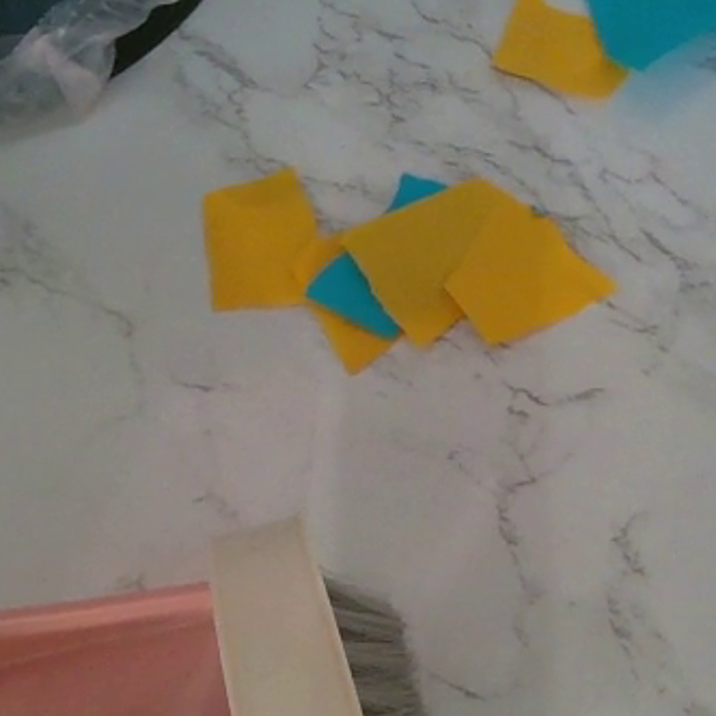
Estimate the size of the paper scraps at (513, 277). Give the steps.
Real span ≈ 4.0 cm
Edges: (475, 240), (559, 321)
Span in the image = √((559 − 475)² + (321 − 240)²) = 117 px
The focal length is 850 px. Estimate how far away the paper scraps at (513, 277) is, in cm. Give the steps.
Depth = focal length × real span / span in the image = 850 × 4.0 / 117 = 29.1 cm
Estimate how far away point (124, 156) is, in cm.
32.5
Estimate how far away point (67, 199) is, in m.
0.322
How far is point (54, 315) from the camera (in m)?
0.304
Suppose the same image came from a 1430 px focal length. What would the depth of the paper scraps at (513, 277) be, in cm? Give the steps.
Depth = focal length × real span / span in the image = 1430 × 4.0 / 117 = 48.9 cm
